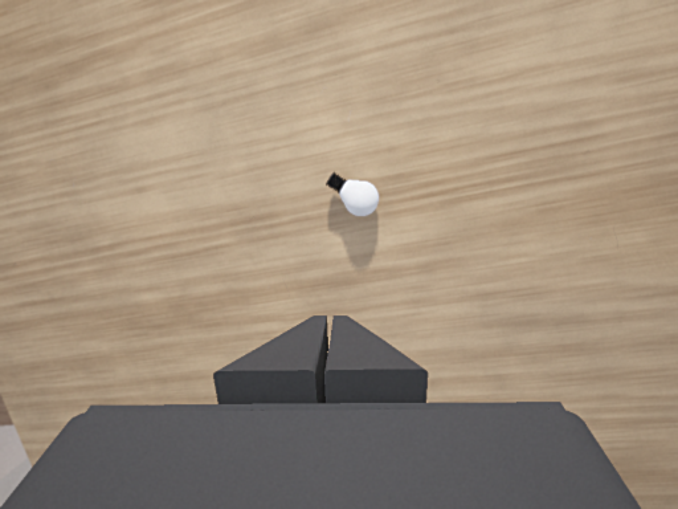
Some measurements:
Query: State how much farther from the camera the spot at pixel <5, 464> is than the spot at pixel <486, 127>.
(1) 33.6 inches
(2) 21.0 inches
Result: (1) 33.6 inches
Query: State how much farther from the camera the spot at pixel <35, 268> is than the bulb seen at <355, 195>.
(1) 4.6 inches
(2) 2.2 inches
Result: (1) 4.6 inches
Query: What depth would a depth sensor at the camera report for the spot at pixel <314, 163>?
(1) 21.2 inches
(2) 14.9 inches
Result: (2) 14.9 inches
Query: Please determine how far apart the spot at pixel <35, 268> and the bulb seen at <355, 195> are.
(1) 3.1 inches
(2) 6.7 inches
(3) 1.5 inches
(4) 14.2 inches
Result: (4) 14.2 inches
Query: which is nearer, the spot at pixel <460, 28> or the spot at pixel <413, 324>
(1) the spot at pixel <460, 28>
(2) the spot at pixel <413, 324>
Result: (1) the spot at pixel <460, 28>
